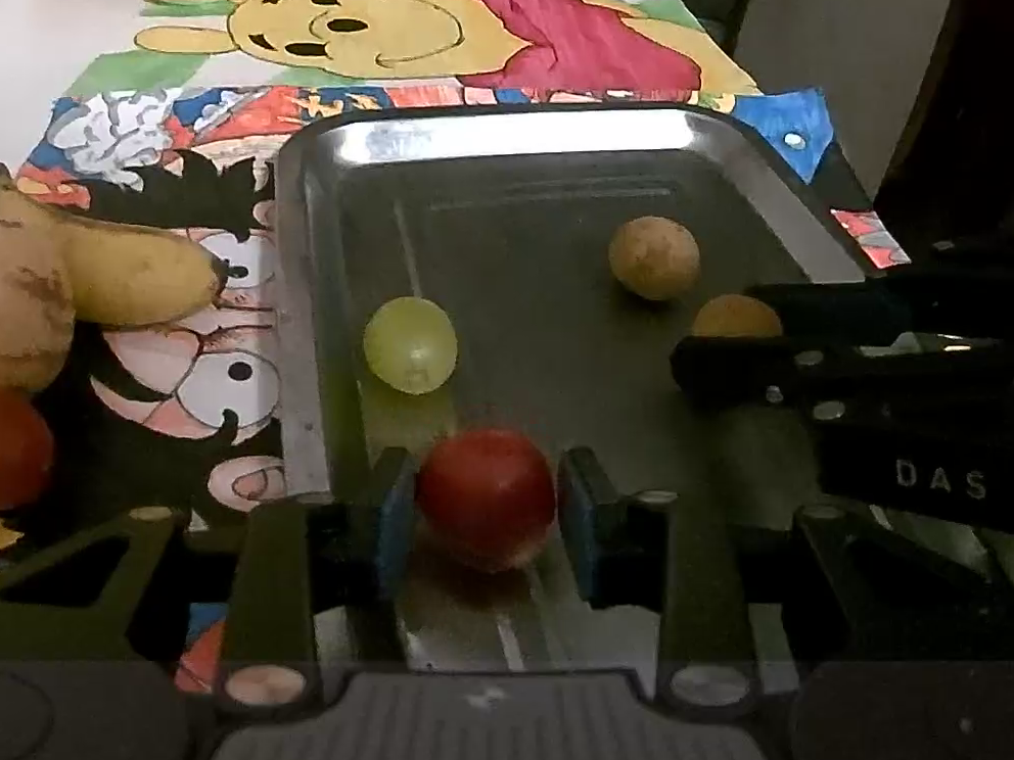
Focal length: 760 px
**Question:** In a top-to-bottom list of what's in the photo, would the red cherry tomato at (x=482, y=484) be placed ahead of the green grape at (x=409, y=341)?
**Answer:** no

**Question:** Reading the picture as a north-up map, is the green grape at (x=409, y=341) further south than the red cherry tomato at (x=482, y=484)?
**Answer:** no

